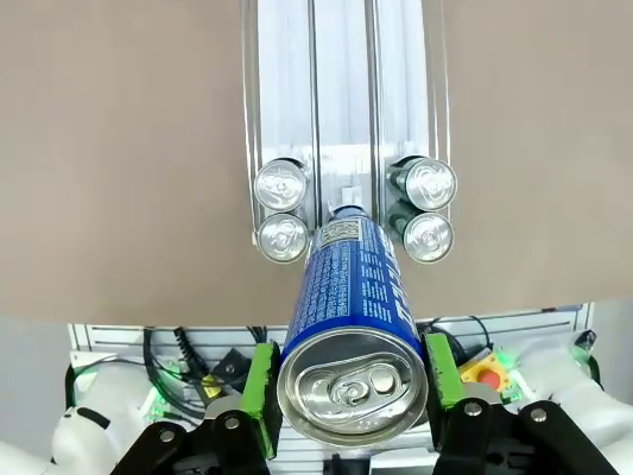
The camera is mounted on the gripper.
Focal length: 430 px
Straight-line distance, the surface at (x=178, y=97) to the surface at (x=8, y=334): 1678 millimetres.
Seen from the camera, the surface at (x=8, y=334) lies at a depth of 1539 millimetres.
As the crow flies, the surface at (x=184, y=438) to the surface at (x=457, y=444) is 68 millimetres.
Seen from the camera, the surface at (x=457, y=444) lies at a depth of 86 millimetres.
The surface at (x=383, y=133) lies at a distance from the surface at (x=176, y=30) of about 309 millimetres.
